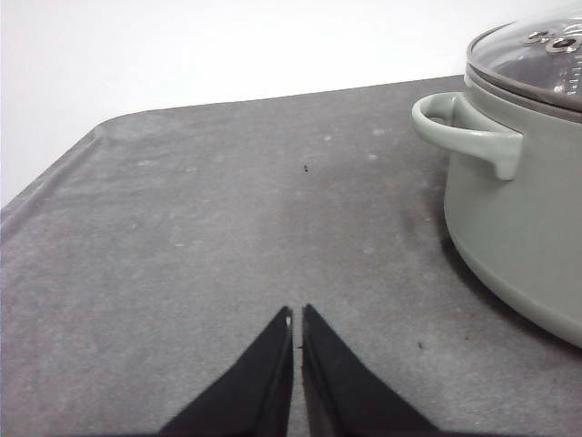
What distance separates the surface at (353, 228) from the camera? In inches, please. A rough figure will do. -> About 14 in
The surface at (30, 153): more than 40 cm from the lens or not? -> Yes
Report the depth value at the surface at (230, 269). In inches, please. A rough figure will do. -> About 13 in
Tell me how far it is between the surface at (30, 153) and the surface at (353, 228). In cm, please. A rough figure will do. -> About 68 cm
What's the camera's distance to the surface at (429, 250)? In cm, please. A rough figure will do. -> About 33 cm
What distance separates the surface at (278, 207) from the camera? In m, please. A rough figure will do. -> About 0.41 m
